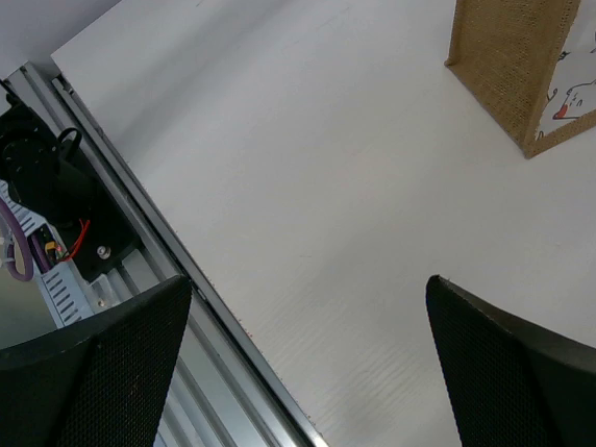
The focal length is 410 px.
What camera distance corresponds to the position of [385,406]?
0.999 feet

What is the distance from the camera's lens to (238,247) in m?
0.399

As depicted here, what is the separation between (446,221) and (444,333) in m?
0.243

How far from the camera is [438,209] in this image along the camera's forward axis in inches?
14.11

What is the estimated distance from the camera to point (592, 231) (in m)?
0.315

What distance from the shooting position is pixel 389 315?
1.090 feet

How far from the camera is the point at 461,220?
34.9 centimetres

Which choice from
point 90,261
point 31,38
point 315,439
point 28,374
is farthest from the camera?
point 31,38

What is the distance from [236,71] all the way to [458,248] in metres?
0.338

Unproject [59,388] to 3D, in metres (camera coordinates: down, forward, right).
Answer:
(0.030, 0.075, -0.044)

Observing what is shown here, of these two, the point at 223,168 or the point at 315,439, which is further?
the point at 223,168

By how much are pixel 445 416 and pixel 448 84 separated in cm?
31.0

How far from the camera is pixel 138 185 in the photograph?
488 millimetres

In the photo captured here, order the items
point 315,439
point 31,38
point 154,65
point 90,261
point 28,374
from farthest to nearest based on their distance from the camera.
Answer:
point 31,38 > point 154,65 > point 90,261 > point 315,439 > point 28,374

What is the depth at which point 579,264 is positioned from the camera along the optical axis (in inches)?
12.12

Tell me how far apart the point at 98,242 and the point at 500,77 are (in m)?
0.423

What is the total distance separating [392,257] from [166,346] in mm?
257

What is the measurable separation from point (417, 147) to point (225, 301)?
0.233 meters

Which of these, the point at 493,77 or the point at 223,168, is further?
the point at 223,168

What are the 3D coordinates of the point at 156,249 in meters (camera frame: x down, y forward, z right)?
(0.027, 0.420, -0.144)

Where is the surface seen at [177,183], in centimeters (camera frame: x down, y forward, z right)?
(-4.3, 45.4, -13.2)

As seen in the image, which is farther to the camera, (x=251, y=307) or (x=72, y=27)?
(x=72, y=27)

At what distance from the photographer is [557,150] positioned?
35.0 cm
